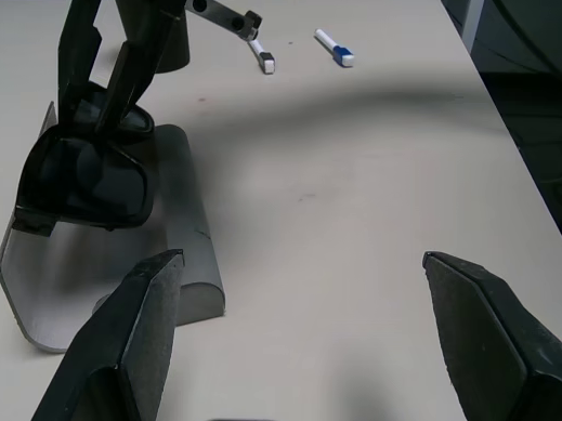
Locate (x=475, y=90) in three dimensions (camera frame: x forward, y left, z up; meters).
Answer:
(0.368, -0.167, 0.103)

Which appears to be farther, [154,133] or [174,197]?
[154,133]

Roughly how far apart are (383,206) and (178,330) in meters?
0.136

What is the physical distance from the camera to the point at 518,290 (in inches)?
7.76

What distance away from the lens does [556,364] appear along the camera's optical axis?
74mm

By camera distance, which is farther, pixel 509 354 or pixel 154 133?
pixel 154 133

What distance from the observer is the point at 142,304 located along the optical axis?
0.090m

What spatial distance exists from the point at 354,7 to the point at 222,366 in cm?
56.4

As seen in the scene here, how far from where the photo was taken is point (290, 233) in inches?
9.24

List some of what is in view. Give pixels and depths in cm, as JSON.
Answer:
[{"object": "sunglasses", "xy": [90, 175], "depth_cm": 18.7}, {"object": "case", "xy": [199, 261], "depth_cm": 19.0}]

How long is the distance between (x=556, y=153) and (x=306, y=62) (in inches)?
60.03

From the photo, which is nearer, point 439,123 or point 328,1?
point 439,123

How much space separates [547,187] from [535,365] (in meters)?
1.615

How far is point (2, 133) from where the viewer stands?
1.129ft

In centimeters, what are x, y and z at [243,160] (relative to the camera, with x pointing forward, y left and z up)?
(29.6, 2.6, 3.4)

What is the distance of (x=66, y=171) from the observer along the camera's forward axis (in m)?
0.180

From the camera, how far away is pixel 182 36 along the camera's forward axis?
17.01 inches

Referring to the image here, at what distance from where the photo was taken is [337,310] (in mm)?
193
